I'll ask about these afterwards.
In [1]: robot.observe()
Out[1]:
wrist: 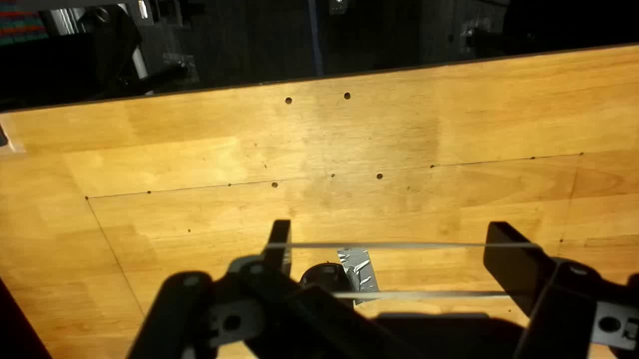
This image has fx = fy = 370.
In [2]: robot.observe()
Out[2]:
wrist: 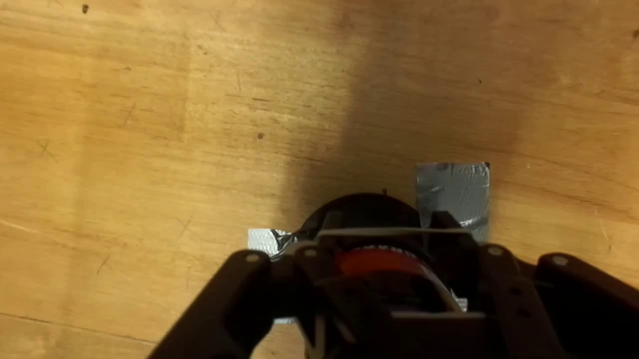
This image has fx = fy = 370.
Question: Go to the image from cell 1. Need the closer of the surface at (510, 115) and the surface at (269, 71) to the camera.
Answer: The surface at (510, 115) is closest.

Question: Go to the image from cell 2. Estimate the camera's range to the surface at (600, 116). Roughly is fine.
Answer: Approximately 233 millimetres.

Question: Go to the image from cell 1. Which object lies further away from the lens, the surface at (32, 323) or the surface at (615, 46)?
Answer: The surface at (32, 323) lies farther out.

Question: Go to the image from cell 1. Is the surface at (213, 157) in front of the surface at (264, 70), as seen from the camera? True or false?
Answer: True

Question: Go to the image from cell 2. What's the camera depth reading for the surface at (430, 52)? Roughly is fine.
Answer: Roughly 233 millimetres from the viewpoint.

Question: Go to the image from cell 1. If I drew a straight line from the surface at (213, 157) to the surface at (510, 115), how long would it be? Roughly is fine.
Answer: Roughly 423 millimetres in a straight line.

